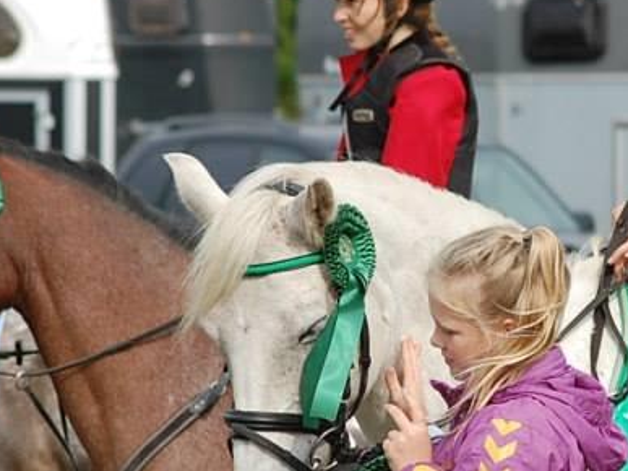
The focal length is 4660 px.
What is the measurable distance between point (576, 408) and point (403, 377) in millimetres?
312

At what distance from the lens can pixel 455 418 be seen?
333 inches

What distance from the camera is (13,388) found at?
49.7 ft

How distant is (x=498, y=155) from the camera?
27.9 m

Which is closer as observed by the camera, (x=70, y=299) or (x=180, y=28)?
(x=70, y=299)

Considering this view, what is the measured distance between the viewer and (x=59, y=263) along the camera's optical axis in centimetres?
1274

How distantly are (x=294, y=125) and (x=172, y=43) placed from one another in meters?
13.5

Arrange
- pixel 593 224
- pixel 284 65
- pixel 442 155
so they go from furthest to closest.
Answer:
pixel 284 65 → pixel 593 224 → pixel 442 155

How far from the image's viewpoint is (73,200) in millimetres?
12915

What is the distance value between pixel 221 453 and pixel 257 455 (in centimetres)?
309

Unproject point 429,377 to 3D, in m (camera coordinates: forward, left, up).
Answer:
(9.71, -0.24, -0.30)

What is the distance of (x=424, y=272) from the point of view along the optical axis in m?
9.77

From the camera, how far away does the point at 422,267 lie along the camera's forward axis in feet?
32.1

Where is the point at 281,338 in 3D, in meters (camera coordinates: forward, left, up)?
(9.34, 0.06, -0.21)

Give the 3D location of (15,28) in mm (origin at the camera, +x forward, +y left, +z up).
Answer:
(28701, 1833, 1271)

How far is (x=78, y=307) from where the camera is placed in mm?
12616

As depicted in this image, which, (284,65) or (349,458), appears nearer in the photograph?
(349,458)

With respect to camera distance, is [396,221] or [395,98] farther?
[395,98]

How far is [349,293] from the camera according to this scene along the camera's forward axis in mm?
9261

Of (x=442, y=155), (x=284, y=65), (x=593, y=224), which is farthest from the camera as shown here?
(x=284, y=65)

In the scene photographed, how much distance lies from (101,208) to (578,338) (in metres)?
3.38

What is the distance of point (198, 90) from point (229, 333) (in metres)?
32.5

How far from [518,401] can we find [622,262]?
1.65 m
